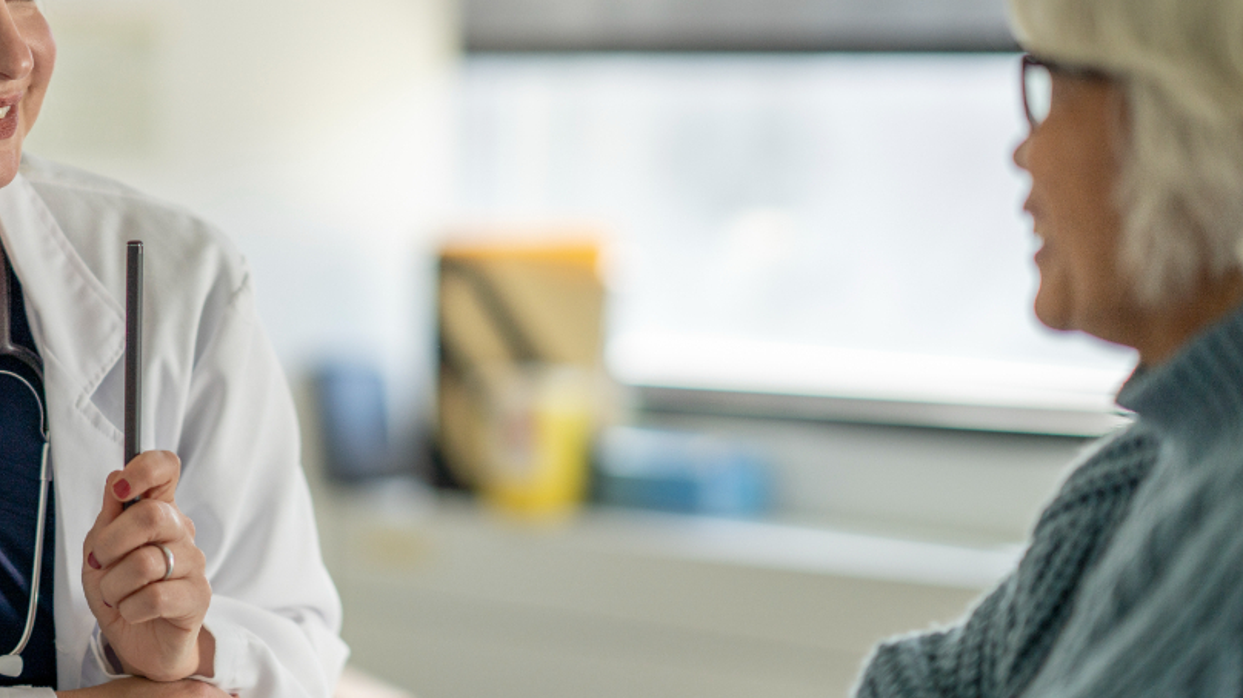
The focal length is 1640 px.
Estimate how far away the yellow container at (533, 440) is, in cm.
345.7
